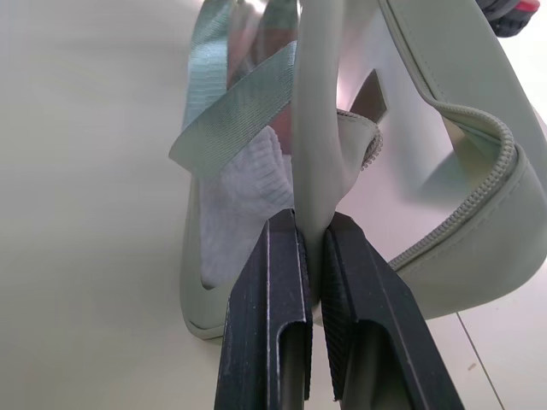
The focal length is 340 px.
which of the zipper teeth located at (468, 205) and pixel (415, 41) does the camera see from farther away
Tell me briefly. It would be pixel (415, 41).
What is the depth value of pixel (255, 260)? Tell me briefly. It's about 6.8 cm away.
Checking: how far is pixel (485, 145) from my camera right now? Tell me briefly. Estimated at 9.9 cm.
What's the camera depth reading for pixel (493, 143)? Tell me briefly. I'd estimate 9.5 cm.
What is the depth value of pixel (497, 154)? Tell me briefly. 9.4 cm or so.
Estimate the camera's range to pixel (293, 270). Tell me briefly. It's roughly 6.5 cm from the lens.
